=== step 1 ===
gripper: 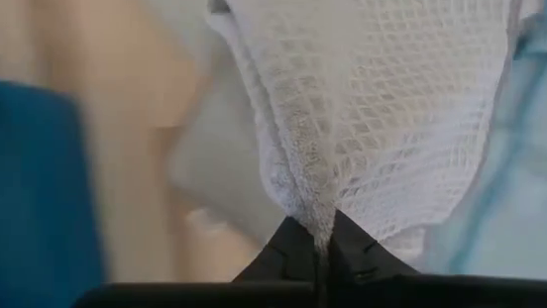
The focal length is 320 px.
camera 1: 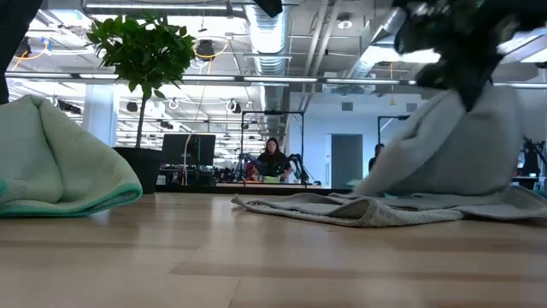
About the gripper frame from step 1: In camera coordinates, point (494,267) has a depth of 0.229 m.
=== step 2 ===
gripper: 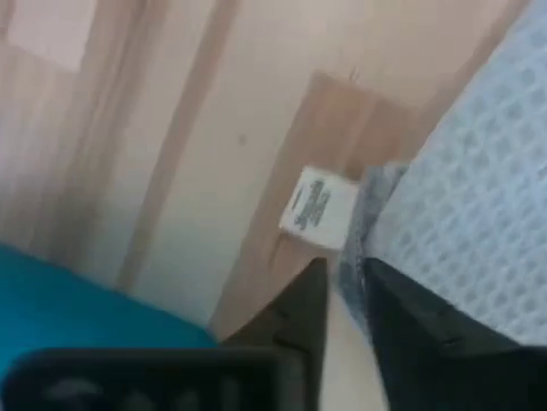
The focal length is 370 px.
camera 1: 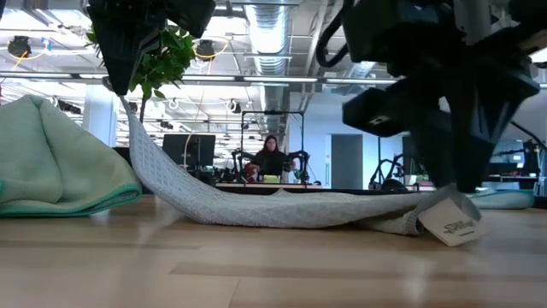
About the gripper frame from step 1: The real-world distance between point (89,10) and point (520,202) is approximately 0.336 m.
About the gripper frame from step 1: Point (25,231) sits 0.253 m from the camera.
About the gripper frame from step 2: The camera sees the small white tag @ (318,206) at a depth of 0.134 m.
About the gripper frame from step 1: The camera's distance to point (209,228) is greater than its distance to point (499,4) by 0.063 m.
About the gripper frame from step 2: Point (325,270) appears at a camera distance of 0.096 m.
